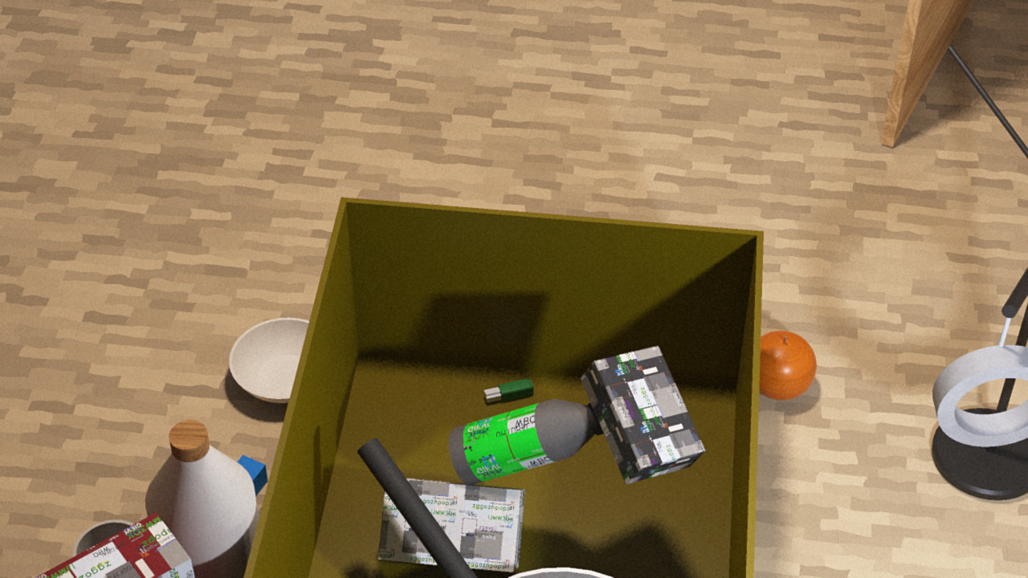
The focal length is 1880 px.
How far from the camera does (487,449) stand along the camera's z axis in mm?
1675

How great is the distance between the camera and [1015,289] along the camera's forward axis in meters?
1.547

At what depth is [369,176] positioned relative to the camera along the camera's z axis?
2.128 metres

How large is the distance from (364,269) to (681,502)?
15.07 inches

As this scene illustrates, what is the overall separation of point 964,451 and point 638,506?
1.072 ft

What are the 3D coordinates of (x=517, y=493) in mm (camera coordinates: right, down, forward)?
(3, 184, 1695)

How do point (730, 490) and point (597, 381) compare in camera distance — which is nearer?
point (597, 381)

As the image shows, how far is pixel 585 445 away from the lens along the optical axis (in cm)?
185.4

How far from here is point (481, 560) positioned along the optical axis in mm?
1692

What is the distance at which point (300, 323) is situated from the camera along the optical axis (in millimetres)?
1929

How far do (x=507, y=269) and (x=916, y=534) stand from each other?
46.5 cm

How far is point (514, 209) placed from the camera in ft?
6.858

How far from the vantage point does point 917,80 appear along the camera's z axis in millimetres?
2161

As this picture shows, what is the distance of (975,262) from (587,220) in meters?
0.511

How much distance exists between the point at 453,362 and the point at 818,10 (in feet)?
2.417

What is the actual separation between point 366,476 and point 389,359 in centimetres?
15.3

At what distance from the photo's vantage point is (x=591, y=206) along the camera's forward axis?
6.871ft

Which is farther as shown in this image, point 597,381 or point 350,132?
point 350,132

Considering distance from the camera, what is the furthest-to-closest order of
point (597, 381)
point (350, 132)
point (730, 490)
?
point (350, 132), point (730, 490), point (597, 381)

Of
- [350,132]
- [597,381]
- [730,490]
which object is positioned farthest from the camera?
[350,132]

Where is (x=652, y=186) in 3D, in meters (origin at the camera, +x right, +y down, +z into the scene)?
(0.156, -0.115, 2.117)

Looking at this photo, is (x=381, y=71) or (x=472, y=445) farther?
(x=381, y=71)

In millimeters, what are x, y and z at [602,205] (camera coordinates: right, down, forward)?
(99, -94, 2096)
